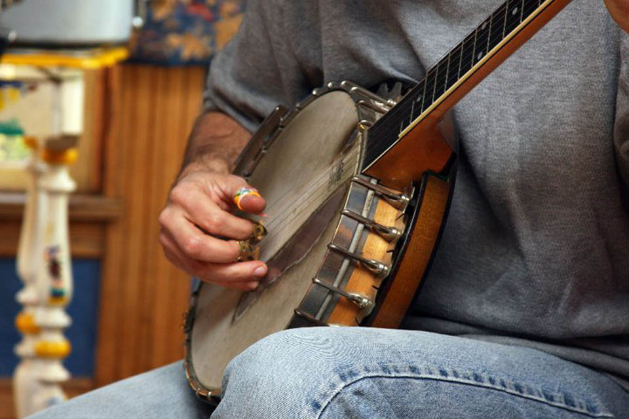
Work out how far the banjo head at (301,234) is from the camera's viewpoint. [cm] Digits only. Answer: 124
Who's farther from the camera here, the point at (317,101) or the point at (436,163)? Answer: point at (317,101)
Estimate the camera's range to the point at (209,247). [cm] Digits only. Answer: 128
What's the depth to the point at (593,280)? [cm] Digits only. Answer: 118
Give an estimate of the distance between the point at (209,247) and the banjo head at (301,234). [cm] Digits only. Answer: 9
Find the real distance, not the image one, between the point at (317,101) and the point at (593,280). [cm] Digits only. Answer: 30
